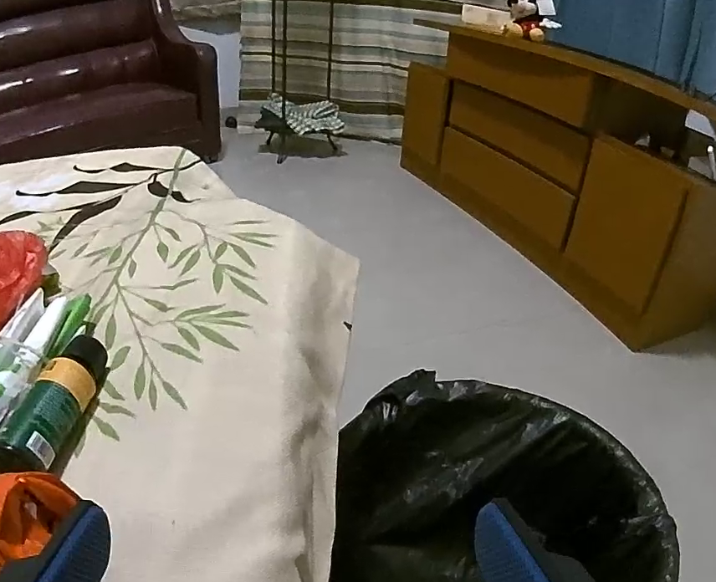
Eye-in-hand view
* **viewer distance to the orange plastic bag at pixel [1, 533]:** 0.09 meters
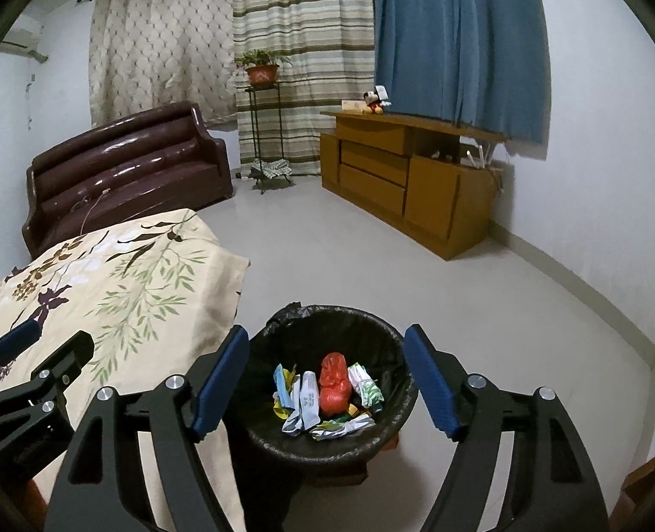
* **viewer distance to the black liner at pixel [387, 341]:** 0.35 meters
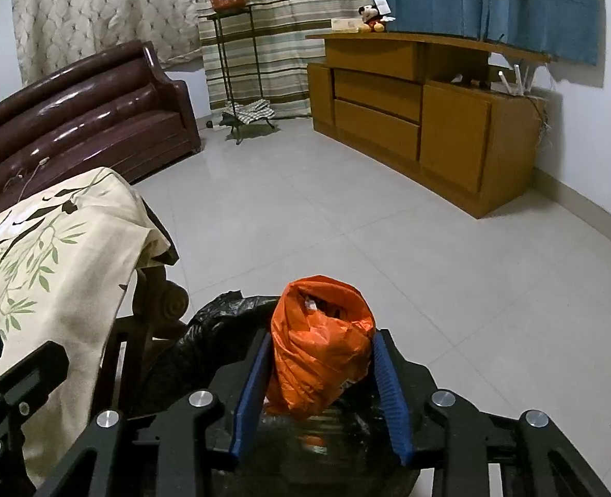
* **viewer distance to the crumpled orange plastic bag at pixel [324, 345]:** 0.10 meters
